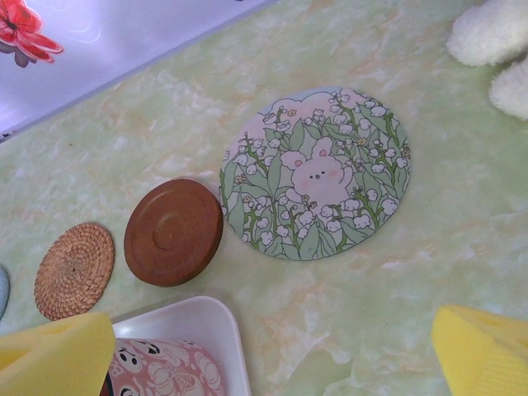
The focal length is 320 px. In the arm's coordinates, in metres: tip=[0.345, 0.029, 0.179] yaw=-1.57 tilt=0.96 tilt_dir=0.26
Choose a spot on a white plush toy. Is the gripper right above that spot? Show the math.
White plush toy: pixel (490, 33)
Spot straight below the gripper: (353, 346)
Offset right in the picture: about 0.140 m
Offset up in the picture: about 0.211 m
Picture right, in the arm's axes = (cos(yaw), sin(yaw)) = (cos(-1.57), sin(-1.57)) = (0.001, -1.000)
Picture up, in the arm's axes = (-sin(yaw), cos(yaw)) = (1.000, 0.001)
Move = offset right * picture right + offset up * picture up = 0.140 * (0.001, -1.000) + 0.211 * (1.000, 0.001) = (0.211, -0.140) m
Goal = tip + move = (0.345, 0.029) + (0.211, -0.140) = (0.556, -0.111) m
Length of the move = sqrt(0.211^2 + (-0.140)^2) = 0.253 m
Lined up (within 0.02 m)? 0.253 >= 0.02, so no
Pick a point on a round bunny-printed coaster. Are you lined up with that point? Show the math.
Round bunny-printed coaster: pixel (316, 171)
Spot straight below the gripper: (353, 346)
Offset right in the picture: about -0.013 m
Offset up in the picture: about 0.148 m
Picture right, in the arm's axes = (cos(yaw), sin(yaw)) = (cos(-1.57), sin(-1.57)) = (0.001, -1.000)
Picture up, in the arm's axes = (-sin(yaw), cos(yaw)) = (1.000, 0.001)
Move = offset right * picture right + offset up * picture up = -0.013 * (0.001, -1.000) + 0.148 * (1.000, 0.001) = (0.148, 0.013) m
Goal = tip + move = (0.345, 0.029) + (0.148, 0.013) = (0.493, 0.042) m
Length of the move = sqrt(0.148^2 + 0.013^2) = 0.149 m
Lined up (within 0.02 m)? 0.149 >= 0.02, so no
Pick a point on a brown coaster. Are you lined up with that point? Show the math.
Brown coaster: pixel (173, 235)
Spot straight below the gripper: (353, 346)
Offset right in the picture: about -0.159 m
Offset up in the picture: about 0.104 m
Picture right, in the arm's axes = (cos(yaw), sin(yaw)) = (cos(-1.57), sin(-1.57)) = (0.001, -1.000)
Picture up, in the arm's axes = (-sin(yaw), cos(yaw)) = (1.000, 0.001)
Move = offset right * picture right + offset up * picture up = -0.159 * (0.001, -1.000) + 0.104 * (1.000, 0.001) = (0.104, 0.159) m
Goal = tip + move = (0.345, 0.029) + (0.104, 0.159) = (0.449, 0.188) m
Length of the move = sqrt(0.104^2 + 0.159^2) = 0.190 m
Lined up (within 0.02 m)? 0.190 >= 0.02, so no
